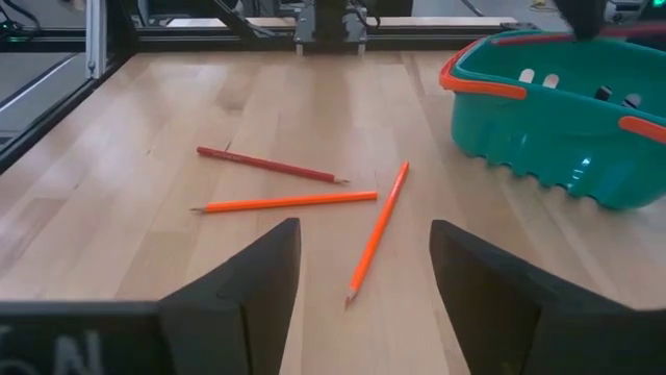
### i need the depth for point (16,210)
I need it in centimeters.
31.5 cm.

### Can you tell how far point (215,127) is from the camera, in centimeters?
41.9 cm.

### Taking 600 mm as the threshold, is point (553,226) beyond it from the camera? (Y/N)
N.

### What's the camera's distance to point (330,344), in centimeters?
22.4 cm.

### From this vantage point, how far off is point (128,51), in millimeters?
593 mm.

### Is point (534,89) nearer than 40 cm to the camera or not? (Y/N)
Y.

